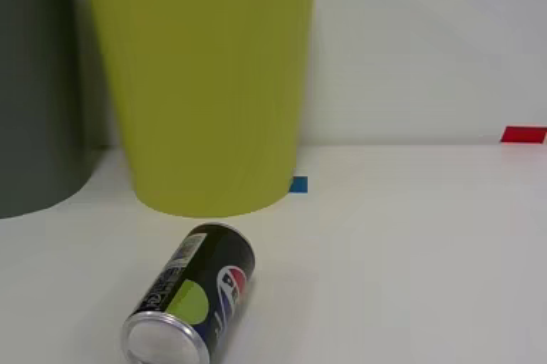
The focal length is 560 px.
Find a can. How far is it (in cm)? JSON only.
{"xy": [180, 326], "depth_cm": 29.5}
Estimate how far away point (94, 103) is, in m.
0.64
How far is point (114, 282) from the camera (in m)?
0.42
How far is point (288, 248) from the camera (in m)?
0.45
